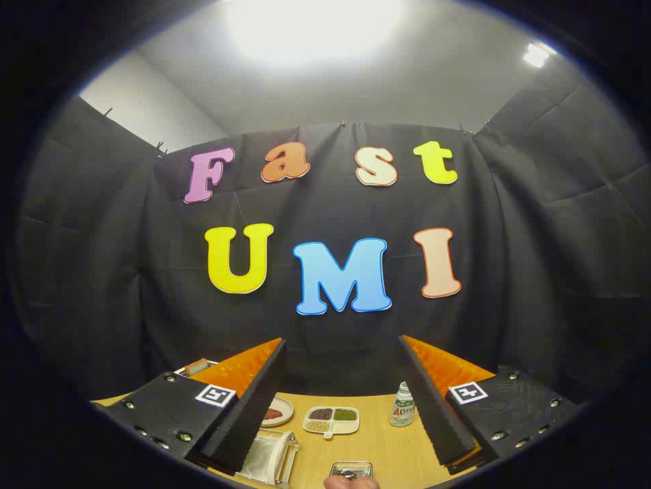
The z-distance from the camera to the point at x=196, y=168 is 91.7cm.
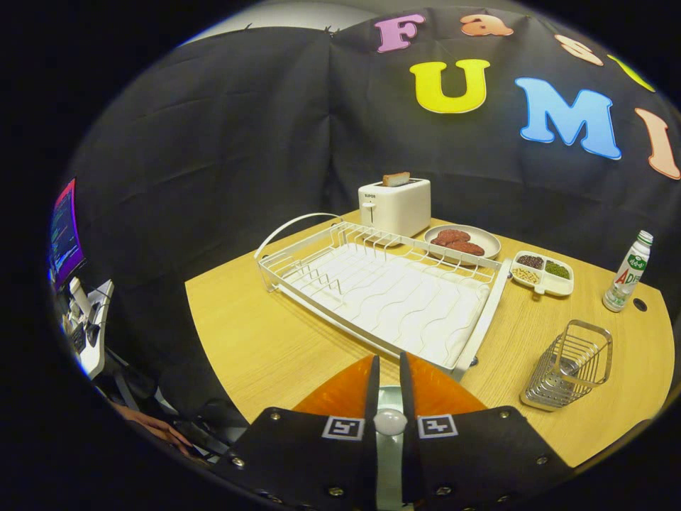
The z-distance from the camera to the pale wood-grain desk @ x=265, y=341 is 34.4cm.
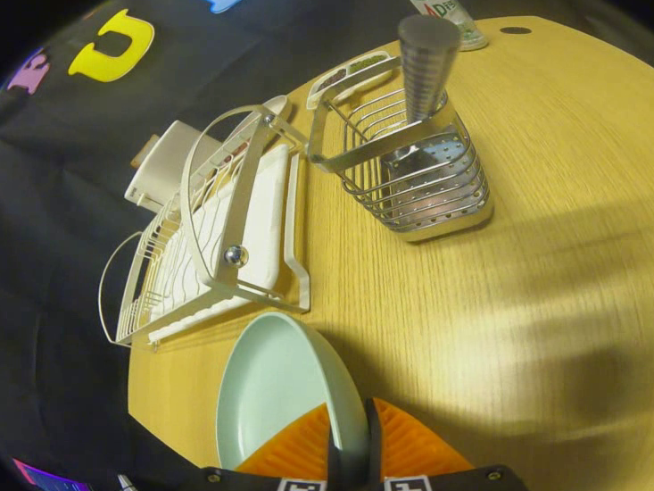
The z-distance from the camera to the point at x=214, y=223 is 41.1cm.
